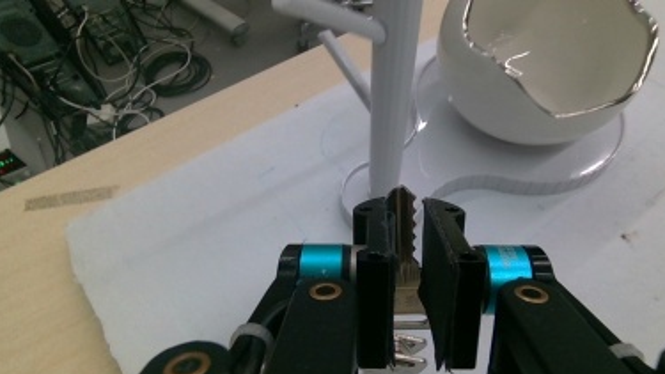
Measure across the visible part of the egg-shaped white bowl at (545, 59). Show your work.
True size ≈ 12.8 cm
Edges: (440, 72), (648, 72)
Size in the image = 648 − 440 = 208 px
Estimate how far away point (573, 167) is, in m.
0.276
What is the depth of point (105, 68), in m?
1.325
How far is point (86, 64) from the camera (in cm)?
119.7
